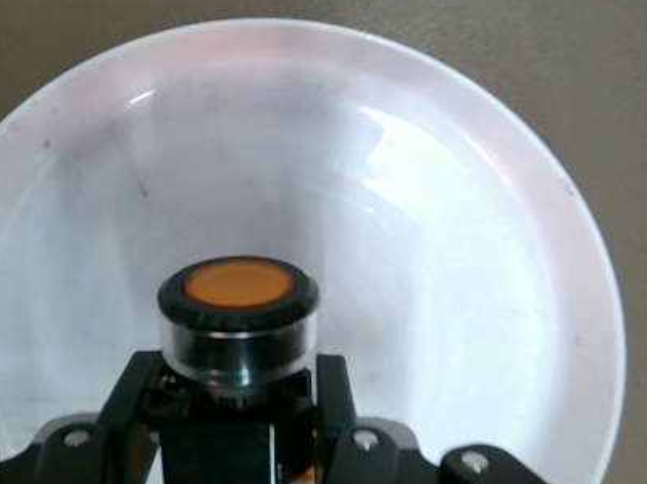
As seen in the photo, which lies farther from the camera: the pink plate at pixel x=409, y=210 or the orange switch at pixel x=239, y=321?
It would be the pink plate.
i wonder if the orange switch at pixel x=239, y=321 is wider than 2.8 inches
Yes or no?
No.
